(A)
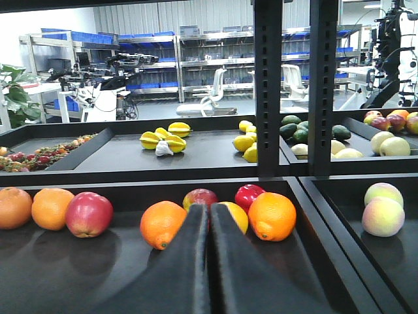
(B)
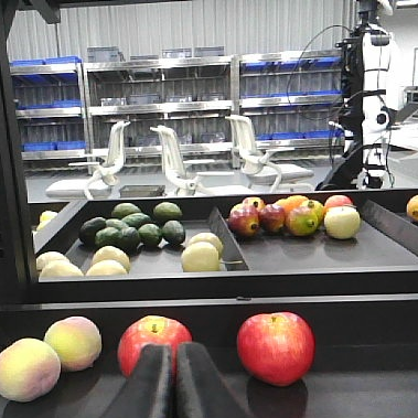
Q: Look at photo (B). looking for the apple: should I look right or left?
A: Right
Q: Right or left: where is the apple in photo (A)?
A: Left
